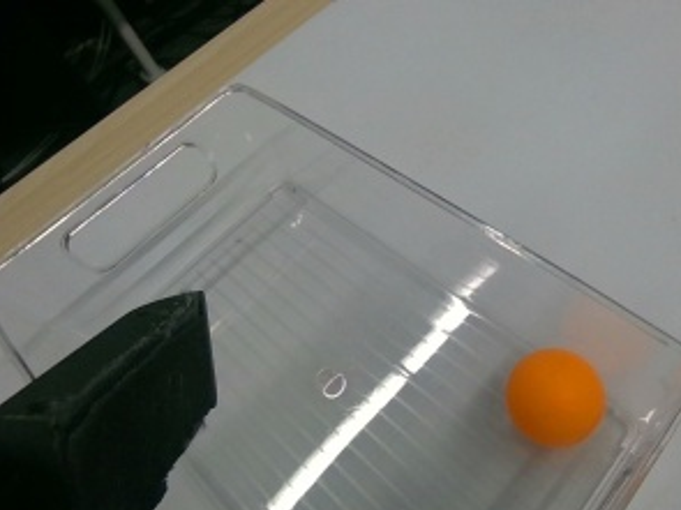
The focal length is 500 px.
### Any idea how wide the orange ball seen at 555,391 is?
3.9 centimeters

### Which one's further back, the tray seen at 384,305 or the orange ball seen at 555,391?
the tray

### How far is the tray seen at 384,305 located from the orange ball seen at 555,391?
10.9 centimeters

